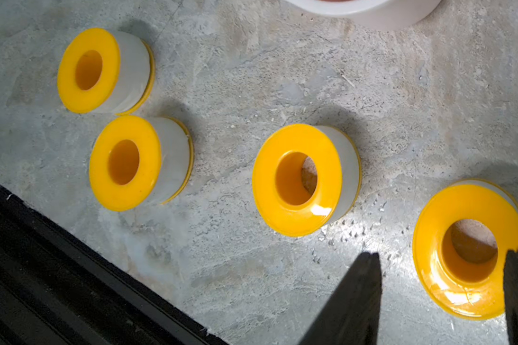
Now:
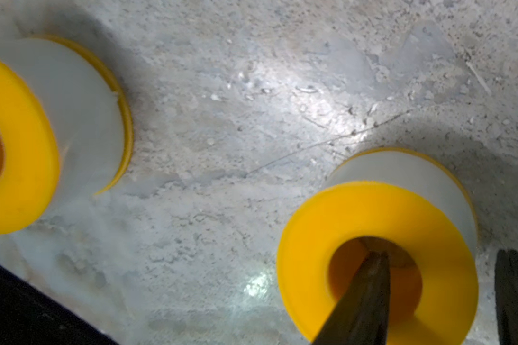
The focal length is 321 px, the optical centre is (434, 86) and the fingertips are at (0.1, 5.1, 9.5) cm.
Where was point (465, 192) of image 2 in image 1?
[350, 140]
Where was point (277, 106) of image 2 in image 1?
[261, 122]
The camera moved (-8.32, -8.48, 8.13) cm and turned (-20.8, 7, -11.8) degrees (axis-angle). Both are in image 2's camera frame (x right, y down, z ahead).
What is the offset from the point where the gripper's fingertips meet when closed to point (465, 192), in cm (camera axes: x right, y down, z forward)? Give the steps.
In image 1: (350, 140)
Lens distortion: small
Without the rotation = (350, 140) rotated by (20.8, -7, 11.8) degrees = (307, -1)
Shift in y = -1 - 192 = -193 px
Pixels from centre = -1 - 86 = -87 px
Depth = (focal length * move down - pixels from centre * move ahead) / shift = (321 * (-8.48) - (-87) * 8.13) / (-193) = (-2722.08 - (-707.31)) / (-193) = -2014.77 / (-193) = 10.4 cm
Right of the camera: about 1.0 cm
Down from the camera: about 3.2 cm
From the fingertips = (right, down, depth) - fingertips = (1.0, 3.2, 10.4) - (0.1, 5.1, 9.5) = (0.9, -1.9, 0.9) cm
Between the fingers? no
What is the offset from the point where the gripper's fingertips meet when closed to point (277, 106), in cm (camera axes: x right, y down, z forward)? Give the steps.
In image 1: (261, 122)
Lens distortion: small
Without the rotation = (261, 122) rotated by (20.8, -7, 11.8) degrees = (205, -44)
Shift in y = -44 - 106 = -150 px
Pixels from centre = -44 - 86 = -130 px
Depth = (focal length * move down - pixels from centre * move ahead) / shift = (321 * (-8.48) - (-130) * 8.13) / (-150) = (-2722.08 - (-1056.9)) / (-150) = -1665.18 / (-150) = 11.1 cm
Right of the camera = (x - centre x) * depth / focal length = (277 - 434) * 11.1 / 321 = -5.4 cm
Down from the camera = (y - centre y) * depth / focal length = (106 - 86) * 11.1 / 321 = 0.7 cm
From the fingertips = (right, down, depth) - fingertips = (-5.4, 0.7, 11.1) - (0.1, 5.1, 9.5) = (-5.5, -4.4, 1.6) cm
Between the fingers? no
